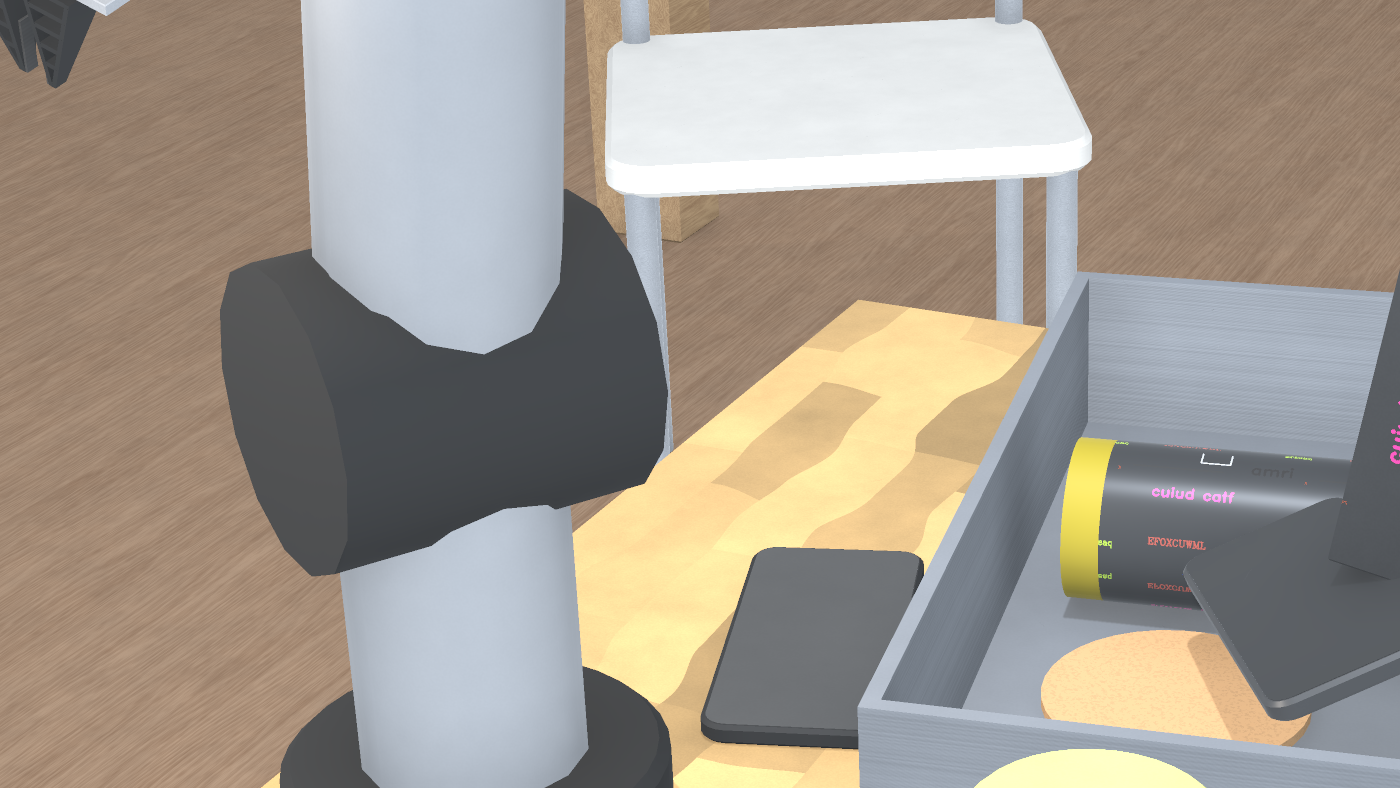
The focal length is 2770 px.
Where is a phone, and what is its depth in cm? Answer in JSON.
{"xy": [1299, 613], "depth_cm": 98.4}
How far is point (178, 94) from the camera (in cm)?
428.9
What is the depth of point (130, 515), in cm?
292.3
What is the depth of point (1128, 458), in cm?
109.8
